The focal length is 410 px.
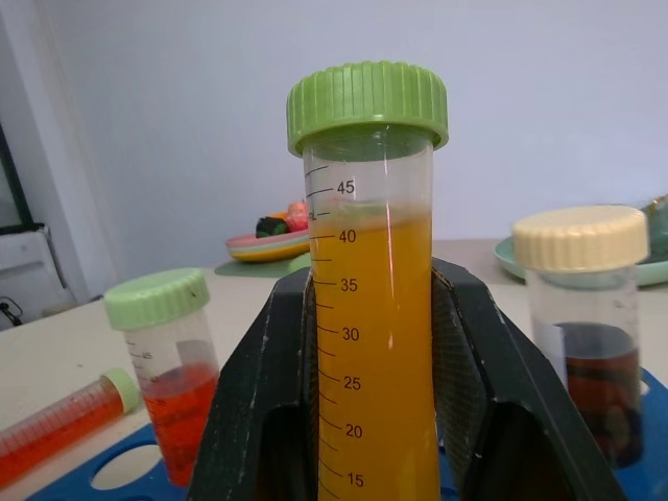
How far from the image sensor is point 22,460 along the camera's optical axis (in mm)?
244

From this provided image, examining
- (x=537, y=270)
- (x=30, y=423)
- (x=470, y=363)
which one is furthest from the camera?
(x=30, y=423)

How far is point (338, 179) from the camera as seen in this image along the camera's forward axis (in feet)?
0.255

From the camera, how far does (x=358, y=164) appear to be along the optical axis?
76 mm

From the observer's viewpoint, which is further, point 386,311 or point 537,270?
point 537,270

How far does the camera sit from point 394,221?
0.077m

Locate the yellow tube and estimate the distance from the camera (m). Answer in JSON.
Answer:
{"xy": [367, 314], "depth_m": 0.078}

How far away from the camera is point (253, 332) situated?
70 millimetres

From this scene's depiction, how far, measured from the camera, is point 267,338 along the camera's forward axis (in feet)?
0.221

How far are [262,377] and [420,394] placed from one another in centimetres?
3.5

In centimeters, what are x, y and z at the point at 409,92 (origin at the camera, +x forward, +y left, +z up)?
(7.3, -1.4, 2.8)

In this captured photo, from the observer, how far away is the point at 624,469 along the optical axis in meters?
0.122

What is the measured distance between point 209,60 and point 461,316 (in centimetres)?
89.3

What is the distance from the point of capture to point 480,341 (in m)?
0.064

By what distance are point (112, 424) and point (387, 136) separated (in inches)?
11.77

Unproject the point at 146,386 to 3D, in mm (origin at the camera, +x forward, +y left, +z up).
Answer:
(149, 66, -50)

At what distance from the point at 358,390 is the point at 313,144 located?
0.048 m

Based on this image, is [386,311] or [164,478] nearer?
[386,311]
